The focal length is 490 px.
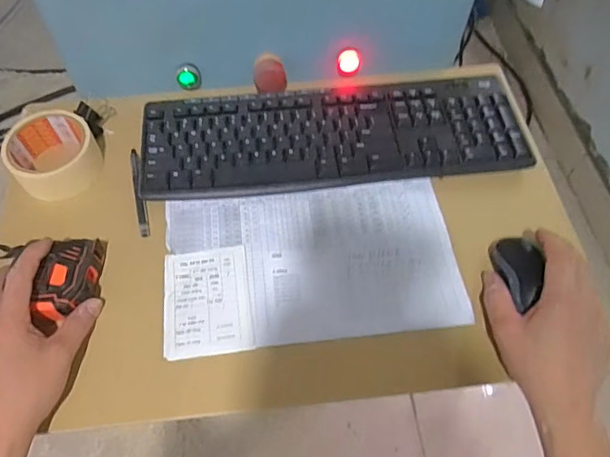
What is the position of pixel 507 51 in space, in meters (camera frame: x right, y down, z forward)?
(0.831, -0.732, 2.088)

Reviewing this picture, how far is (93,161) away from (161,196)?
0.290 ft

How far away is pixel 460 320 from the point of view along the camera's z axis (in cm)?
47.7

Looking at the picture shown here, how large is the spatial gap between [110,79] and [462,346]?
49.9 cm

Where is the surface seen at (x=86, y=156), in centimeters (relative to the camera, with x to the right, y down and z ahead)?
(-23.8, -7.9, 52.2)

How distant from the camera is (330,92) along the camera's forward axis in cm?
59.3

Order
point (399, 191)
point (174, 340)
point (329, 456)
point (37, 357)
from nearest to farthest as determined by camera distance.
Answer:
point (37, 357) < point (174, 340) < point (399, 191) < point (329, 456)

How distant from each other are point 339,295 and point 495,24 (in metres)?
2.072

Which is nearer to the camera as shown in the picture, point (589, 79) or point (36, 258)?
point (36, 258)

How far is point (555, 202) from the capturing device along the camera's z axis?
535 mm

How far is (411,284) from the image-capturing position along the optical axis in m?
0.497

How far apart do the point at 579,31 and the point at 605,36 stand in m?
0.128

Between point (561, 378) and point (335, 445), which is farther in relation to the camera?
point (335, 445)

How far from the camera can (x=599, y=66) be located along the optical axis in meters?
1.611

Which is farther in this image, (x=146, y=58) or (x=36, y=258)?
(x=146, y=58)

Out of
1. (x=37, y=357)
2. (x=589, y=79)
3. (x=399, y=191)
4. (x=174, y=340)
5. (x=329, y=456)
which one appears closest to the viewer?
(x=37, y=357)

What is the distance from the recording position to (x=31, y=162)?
0.546 m

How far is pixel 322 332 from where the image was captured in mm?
474

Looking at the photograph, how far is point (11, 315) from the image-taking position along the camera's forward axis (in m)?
0.404

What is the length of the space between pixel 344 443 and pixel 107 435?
657 millimetres

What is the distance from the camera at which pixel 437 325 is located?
1.567 ft

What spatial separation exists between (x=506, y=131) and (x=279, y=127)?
0.254 m

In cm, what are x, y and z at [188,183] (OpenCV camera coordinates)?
(-12.7, -4.8, 52.5)
